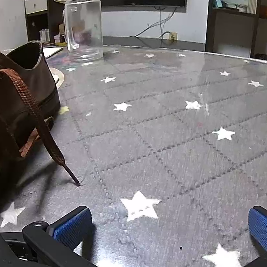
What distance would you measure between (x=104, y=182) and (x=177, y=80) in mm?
233

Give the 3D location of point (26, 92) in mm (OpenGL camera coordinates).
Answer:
(-83, 32, -173)

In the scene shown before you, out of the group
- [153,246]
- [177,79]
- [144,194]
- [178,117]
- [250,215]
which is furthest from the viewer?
[177,79]

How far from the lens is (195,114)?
0.932 ft

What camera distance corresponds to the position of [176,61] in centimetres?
45.2

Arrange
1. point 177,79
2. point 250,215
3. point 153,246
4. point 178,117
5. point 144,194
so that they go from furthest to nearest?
point 177,79
point 178,117
point 144,194
point 153,246
point 250,215

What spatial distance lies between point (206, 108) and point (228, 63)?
0.20 m

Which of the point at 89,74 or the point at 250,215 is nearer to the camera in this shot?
the point at 250,215

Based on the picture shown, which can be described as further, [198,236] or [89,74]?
[89,74]

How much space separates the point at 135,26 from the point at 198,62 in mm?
2168

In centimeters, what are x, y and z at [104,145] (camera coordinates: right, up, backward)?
(-2.9, -1.1, -24.1)

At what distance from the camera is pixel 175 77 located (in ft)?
1.26

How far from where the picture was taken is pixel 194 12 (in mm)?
2071

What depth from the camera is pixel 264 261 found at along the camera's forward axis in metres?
0.05

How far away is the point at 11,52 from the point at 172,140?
21.8cm

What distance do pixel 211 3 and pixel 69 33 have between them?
1.60m

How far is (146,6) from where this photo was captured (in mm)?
2213

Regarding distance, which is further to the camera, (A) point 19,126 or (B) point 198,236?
(A) point 19,126

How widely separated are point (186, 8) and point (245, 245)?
7.741 ft

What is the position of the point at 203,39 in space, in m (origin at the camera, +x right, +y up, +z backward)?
(0.646, 0.921, -2.165)

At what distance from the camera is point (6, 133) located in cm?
16.5

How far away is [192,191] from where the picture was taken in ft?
0.60

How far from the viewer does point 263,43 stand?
74.20 inches
